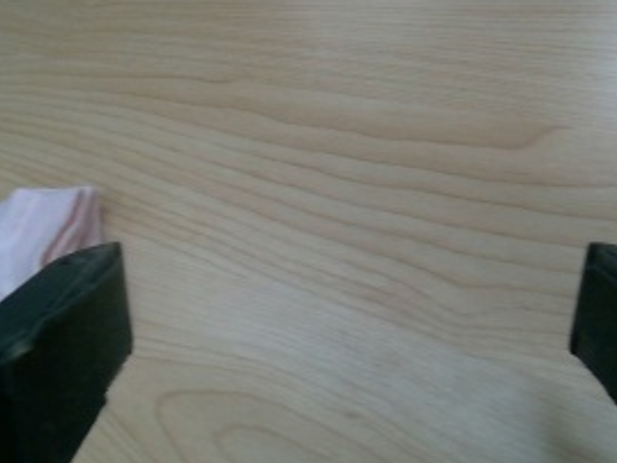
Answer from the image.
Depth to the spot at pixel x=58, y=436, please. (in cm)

6.8 cm

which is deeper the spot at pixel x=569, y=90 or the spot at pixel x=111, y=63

The spot at pixel x=111, y=63

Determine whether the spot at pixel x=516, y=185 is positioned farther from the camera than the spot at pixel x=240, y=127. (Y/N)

N

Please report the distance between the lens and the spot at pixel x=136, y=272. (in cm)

17.1 cm

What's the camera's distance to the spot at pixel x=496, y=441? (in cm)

11.4 cm

